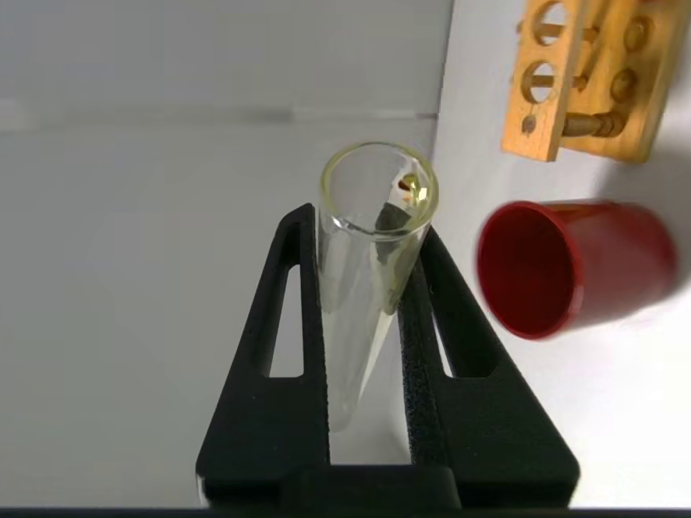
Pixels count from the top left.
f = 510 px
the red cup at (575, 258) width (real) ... 7.0 cm
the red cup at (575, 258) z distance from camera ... 25.7 cm
